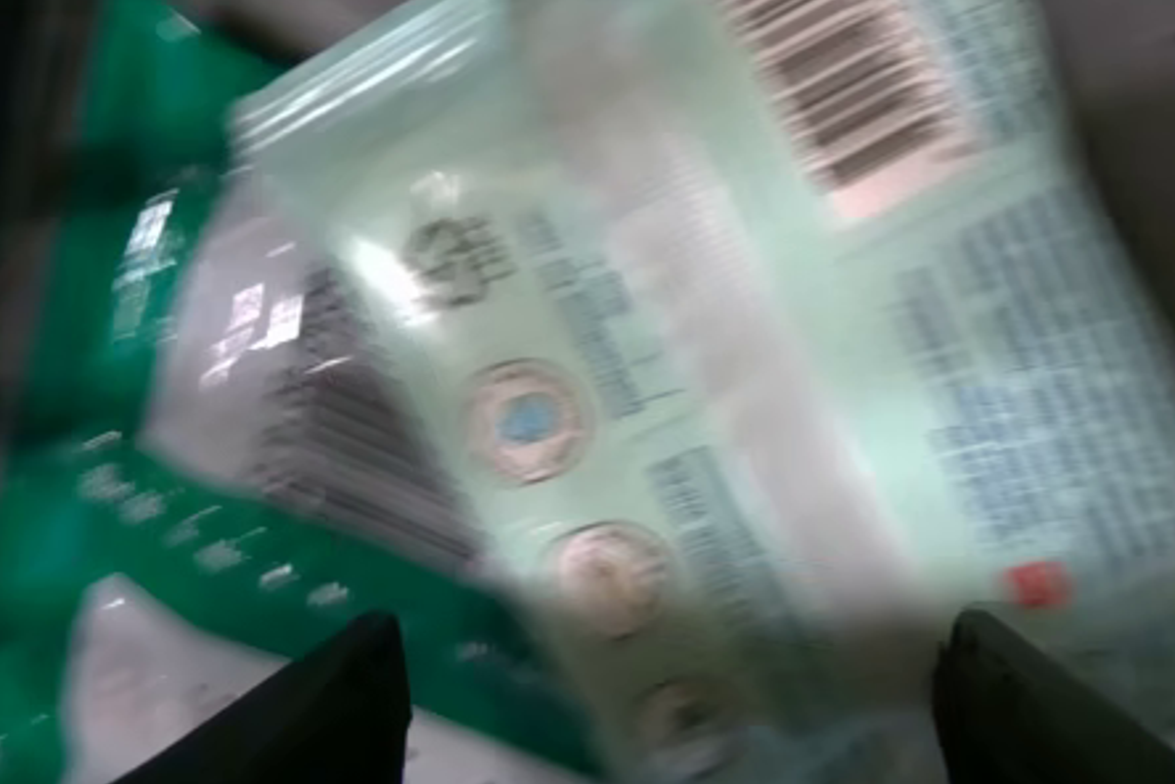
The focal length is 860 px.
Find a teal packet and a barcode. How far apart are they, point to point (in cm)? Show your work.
Teal packet: pixel (684, 186), depth ≈ 8.9 cm
Barcode: pixel (813, 6), depth ≈ 8.7 cm
Gap across the image ≈ 2.2 cm
Depth gap = 8.9 - 8.7 = 0.2 cm
Straight-line distance = √(gap across the image² + depth gap²) = √(2.2² + 0.2²) = 2.2 cm
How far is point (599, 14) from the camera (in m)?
0.091
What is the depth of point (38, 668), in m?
0.118
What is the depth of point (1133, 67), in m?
0.102
